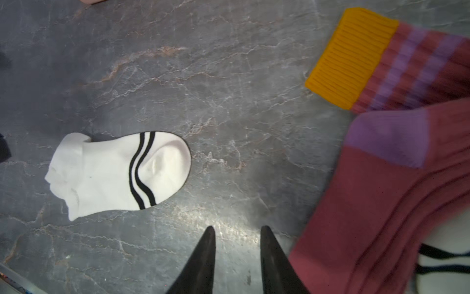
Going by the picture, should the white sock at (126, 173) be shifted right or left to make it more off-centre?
left
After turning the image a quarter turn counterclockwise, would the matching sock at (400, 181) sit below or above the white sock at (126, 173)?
above
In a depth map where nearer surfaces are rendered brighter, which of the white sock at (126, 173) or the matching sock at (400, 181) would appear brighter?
the matching sock
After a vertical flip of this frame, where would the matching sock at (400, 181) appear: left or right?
right
